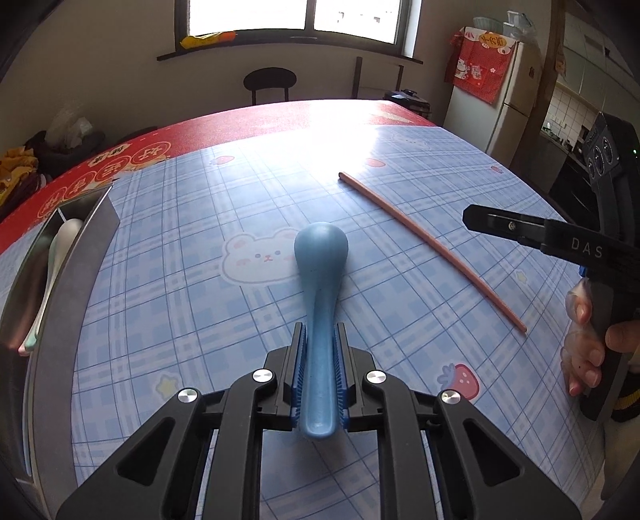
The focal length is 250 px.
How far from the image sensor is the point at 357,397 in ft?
0.247

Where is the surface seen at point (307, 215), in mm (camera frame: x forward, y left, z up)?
(198, 9, 41)

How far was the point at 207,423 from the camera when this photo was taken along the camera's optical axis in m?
0.061

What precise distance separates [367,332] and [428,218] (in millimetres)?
133

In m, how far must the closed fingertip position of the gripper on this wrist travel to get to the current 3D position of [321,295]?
0.019

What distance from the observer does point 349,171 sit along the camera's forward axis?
254 millimetres

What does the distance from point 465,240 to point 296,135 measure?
26.2 centimetres

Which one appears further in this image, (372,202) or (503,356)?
(372,202)

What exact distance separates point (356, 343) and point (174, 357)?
10.3 centimetres

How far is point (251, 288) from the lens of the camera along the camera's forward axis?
0.490ft

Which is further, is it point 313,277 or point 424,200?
point 424,200

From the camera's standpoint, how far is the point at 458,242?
0.631 ft

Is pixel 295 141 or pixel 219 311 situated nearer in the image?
pixel 219 311

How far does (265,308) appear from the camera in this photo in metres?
0.141

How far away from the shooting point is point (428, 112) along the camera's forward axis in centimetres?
100.3

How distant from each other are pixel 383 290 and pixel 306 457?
0.109 m

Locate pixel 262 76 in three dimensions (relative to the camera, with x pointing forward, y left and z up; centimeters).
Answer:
(85.0, 25.3, 85.9)

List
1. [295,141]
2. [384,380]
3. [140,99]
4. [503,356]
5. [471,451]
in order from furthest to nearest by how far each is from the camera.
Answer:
1. [140,99]
2. [295,141]
3. [503,356]
4. [384,380]
5. [471,451]

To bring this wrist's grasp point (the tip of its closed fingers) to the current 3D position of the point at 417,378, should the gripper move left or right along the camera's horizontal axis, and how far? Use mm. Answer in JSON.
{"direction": "right", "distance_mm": 54}

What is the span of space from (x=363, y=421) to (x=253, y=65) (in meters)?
1.293

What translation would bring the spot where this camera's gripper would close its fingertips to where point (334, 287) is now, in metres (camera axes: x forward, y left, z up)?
(0.009, -0.009, 0.023)

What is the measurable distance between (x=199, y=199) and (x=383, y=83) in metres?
1.537

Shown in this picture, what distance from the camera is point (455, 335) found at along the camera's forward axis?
0.135 metres

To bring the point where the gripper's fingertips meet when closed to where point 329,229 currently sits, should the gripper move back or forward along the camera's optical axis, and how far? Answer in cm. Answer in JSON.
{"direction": "forward", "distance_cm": 2.5}

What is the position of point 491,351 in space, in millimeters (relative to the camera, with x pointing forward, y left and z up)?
(127, -116, -57)

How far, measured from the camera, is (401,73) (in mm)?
1156

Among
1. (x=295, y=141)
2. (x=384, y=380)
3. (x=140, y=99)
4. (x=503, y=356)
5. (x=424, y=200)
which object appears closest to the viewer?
(x=384, y=380)
